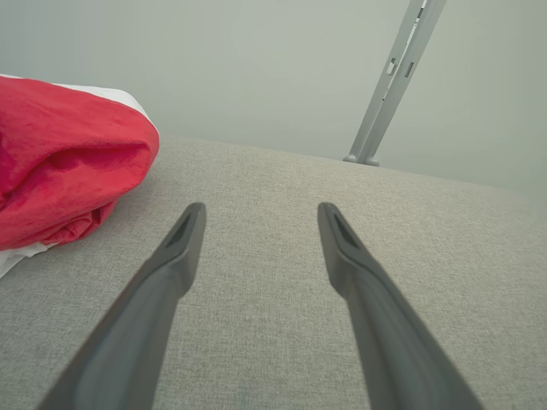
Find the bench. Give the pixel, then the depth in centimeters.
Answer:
[458,273], 29.2 centimeters

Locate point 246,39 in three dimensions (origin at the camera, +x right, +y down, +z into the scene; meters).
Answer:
(-0.060, -0.377, 0.613)

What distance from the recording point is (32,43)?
22.51 inches

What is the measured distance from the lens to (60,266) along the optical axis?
20.5 centimetres

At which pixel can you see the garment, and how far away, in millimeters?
[31, 159], 174 millimeters

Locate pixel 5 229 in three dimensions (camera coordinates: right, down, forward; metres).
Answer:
(-0.174, 0.016, 0.164)

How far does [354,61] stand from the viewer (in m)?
0.660

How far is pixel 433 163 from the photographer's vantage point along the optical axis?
33.60 inches

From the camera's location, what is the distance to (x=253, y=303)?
0.217 meters

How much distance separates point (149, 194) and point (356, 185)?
27.3cm

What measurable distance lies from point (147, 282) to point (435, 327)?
9.76 inches

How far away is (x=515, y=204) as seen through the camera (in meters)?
0.475

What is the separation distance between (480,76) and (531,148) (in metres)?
0.315

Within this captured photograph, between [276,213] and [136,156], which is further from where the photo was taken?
[276,213]

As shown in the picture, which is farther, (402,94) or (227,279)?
(402,94)

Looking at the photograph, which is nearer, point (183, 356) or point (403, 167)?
point (183, 356)

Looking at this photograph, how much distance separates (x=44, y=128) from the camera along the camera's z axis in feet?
0.580

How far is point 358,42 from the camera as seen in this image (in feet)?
2.089

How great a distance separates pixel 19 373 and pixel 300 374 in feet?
0.569
